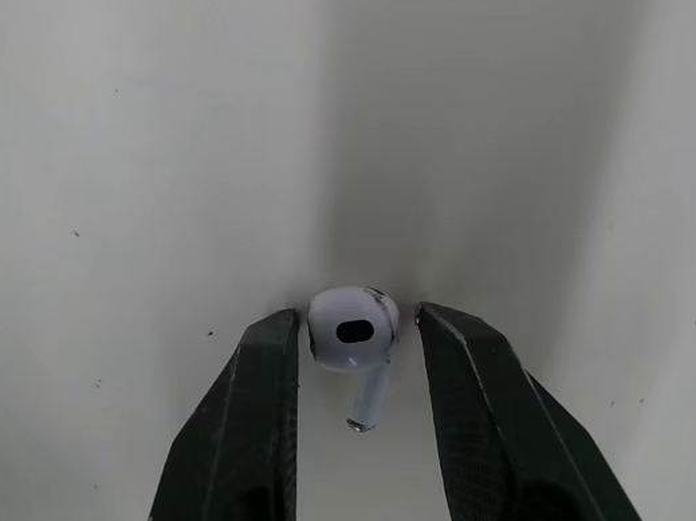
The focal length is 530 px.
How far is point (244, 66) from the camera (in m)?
0.081
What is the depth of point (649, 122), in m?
0.086
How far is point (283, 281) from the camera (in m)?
0.098
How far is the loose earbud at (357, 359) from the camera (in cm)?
9.9
